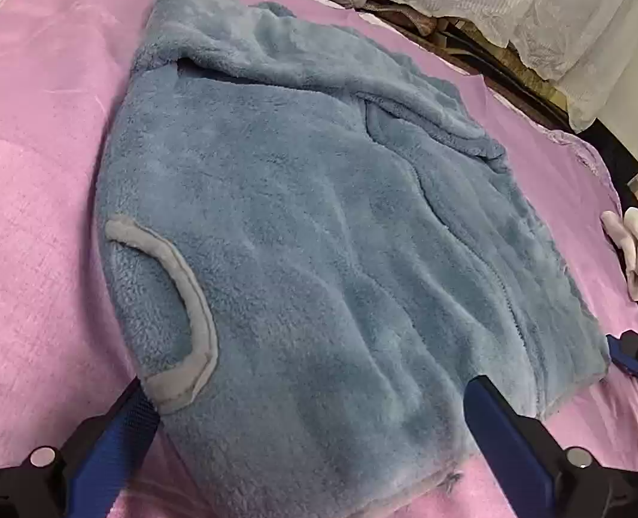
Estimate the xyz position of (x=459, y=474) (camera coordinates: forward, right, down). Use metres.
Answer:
(0.117, 0.055, 0.083)

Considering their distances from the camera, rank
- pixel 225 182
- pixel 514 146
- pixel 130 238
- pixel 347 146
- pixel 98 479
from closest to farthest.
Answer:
1. pixel 98 479
2. pixel 130 238
3. pixel 225 182
4. pixel 347 146
5. pixel 514 146

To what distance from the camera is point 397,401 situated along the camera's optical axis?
111 millimetres

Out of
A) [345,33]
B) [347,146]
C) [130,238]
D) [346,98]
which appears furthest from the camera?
[345,33]

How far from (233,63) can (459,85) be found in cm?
42.0

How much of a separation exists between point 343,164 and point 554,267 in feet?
0.618

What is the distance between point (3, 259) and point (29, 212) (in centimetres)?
2.0

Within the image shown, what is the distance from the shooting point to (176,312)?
10.1 cm

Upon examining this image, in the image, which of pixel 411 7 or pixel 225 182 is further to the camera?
pixel 411 7

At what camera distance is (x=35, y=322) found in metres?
0.081

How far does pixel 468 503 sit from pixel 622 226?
59.4 cm

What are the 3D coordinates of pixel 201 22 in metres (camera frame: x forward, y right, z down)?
(0.204, -0.079, -0.162)

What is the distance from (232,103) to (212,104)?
12 mm

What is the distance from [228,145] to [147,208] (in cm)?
6.0

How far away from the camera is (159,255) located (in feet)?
0.357

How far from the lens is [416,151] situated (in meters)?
0.252

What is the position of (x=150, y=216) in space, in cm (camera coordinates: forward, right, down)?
(11.8, -5.8, -1.5)

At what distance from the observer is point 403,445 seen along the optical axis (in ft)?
0.332

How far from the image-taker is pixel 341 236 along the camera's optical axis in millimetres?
157

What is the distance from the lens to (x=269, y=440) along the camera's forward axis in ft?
0.287

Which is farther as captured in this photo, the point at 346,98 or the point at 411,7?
the point at 411,7

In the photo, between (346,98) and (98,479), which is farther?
(346,98)

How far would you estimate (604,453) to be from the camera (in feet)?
0.571
